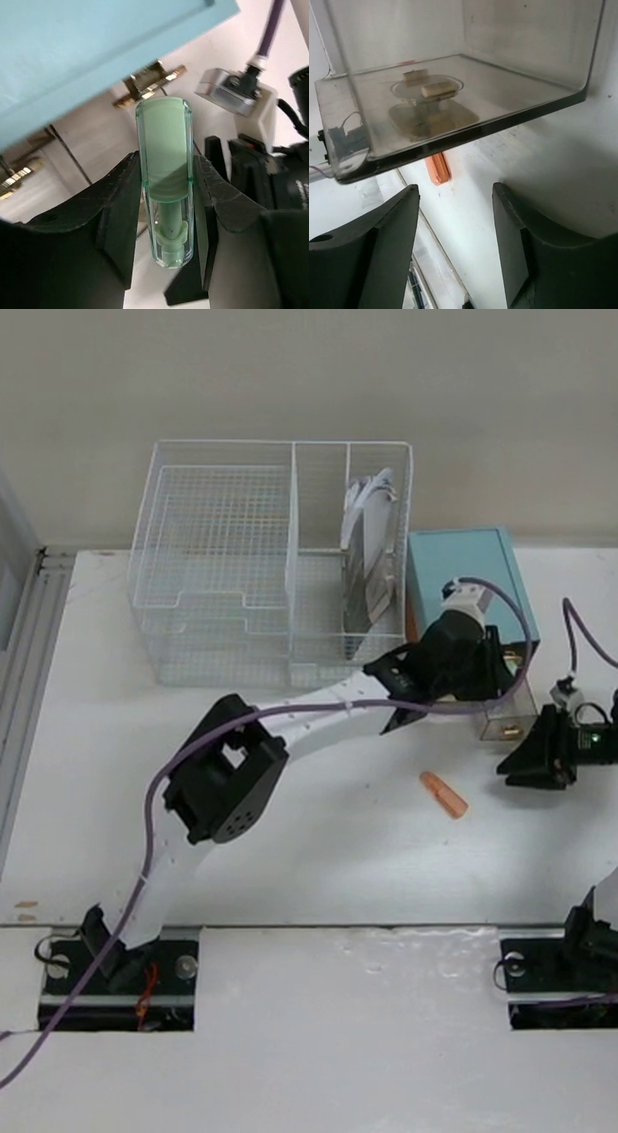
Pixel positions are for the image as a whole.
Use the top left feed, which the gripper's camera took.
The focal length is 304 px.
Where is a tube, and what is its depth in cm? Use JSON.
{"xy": [164, 170], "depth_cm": 13.5}
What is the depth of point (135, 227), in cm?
12.4
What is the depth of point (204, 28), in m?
0.123
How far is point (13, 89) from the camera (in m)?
0.082
